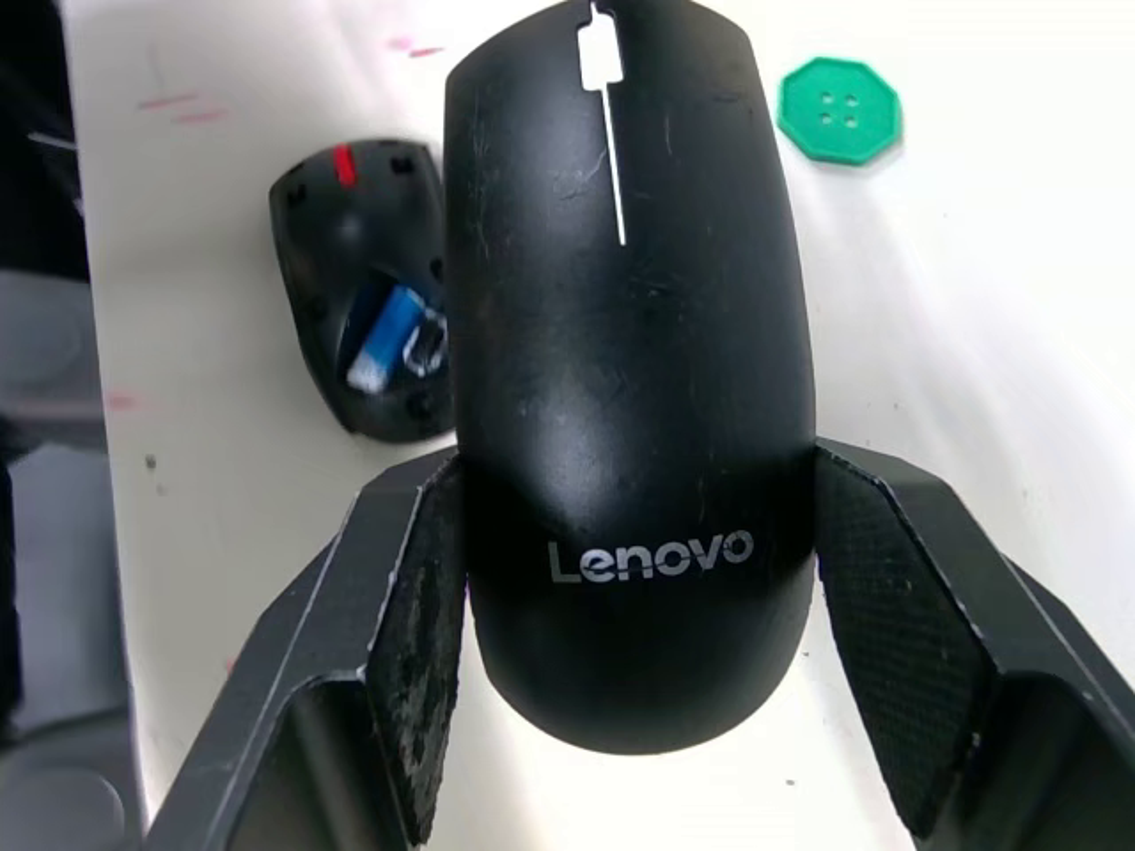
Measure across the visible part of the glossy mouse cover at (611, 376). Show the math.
True size ~ 5.0 cm
Endpoints: (454, 387), (812, 364)
Apparent size = sqrt((812 - 454)**2 + (387 - 364)**2) = 359 px
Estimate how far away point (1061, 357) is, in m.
0.241
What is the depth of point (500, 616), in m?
0.091
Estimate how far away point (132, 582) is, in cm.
21.0
